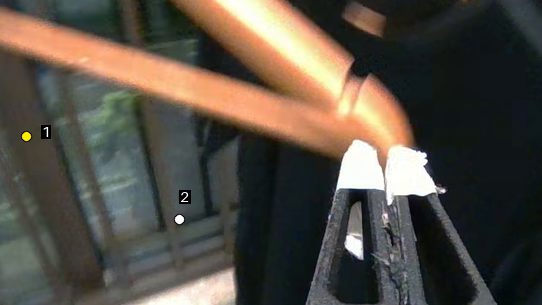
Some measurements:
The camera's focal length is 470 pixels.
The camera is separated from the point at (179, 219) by 1.174 m.
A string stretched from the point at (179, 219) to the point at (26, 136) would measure 0.393 m.
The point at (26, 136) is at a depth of 0.900 m.
